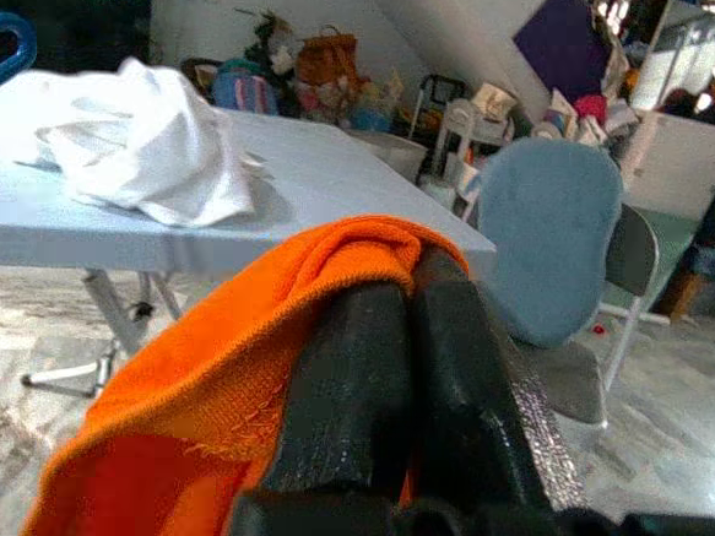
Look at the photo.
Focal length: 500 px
farther from camera (the surface at x=310, y=301 vs the surface at x=79, y=529): surface at x=79, y=529
farther from camera (the surface at x=518, y=187 vs the surface at x=196, y=442): surface at x=518, y=187
lens-to-surface at x=59, y=459 distance (meters): 0.091
spatial distance the surface at x=196, y=442 to the surface at x=518, y=187 (meters): 1.101
depth reading for the surface at x=189, y=391 (meters): 0.077
depth of the surface at x=212, y=485 (meters): 0.090
direct distance the surface at x=59, y=459–the surface at x=189, y=391 (meters): 0.036
